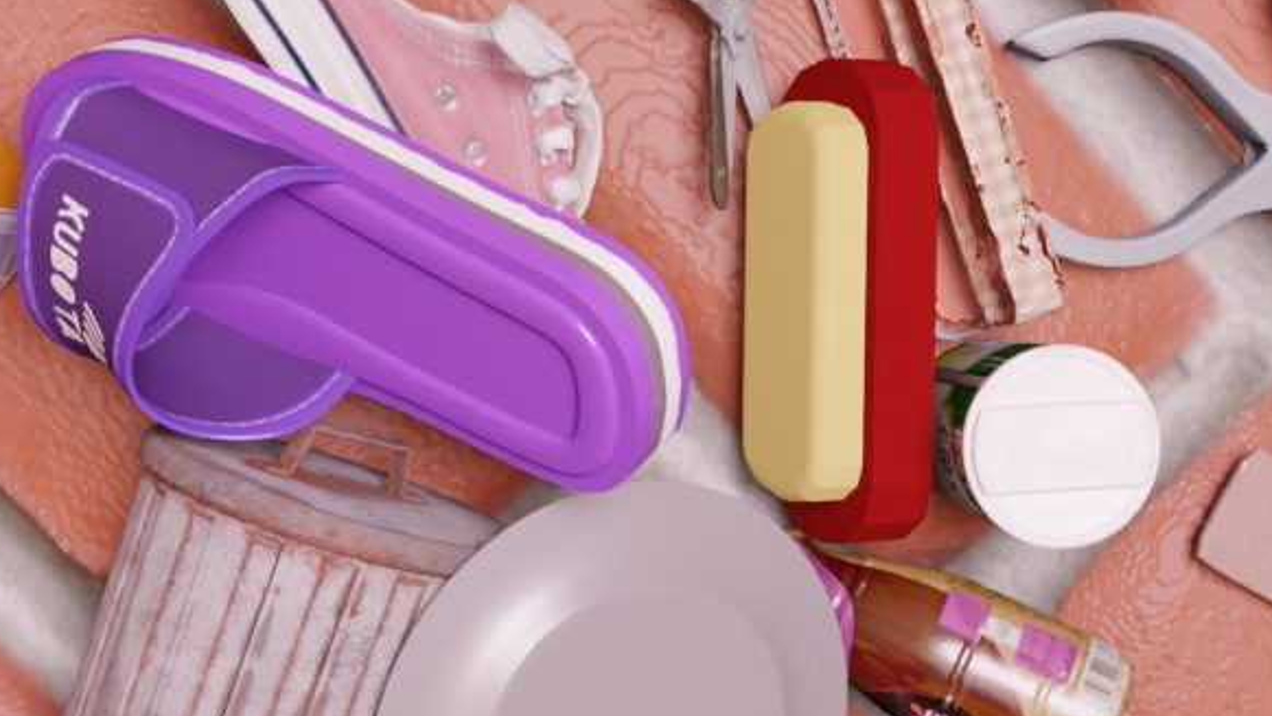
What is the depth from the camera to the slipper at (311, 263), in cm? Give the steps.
Edge pixels: (23, 107), (675, 429)
True size across the view ≈ 22.7 cm
Size in pixels = √((675 − 23)² + (429 − 107)²) = 727 px
Focal length ≈ 2010 px
Depth = focal length × true size / size in pixels = 2010 × 22.7 / 727 = 62.8 cm
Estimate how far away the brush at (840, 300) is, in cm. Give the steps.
Edge pixels: (843, 59), (837, 542)
True size across the view ≈ 17.2 cm
Size in pixels = √((843 − 837)² + (542 − 59)²) = 483 px
Depth = focal length × true size / size in pixels = 2010 × 17.2 / 483 = 71.6 cm
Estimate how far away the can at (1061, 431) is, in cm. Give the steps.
Edge pixels: (935, 444), (1160, 444)
True size across the view ≈ 8.0 cm
Size in pixels = 1160 − 935 = 225 px
Depth = focal length × true size / size in pixels = 2010 × 8.0 / 225 = 71.5 cm
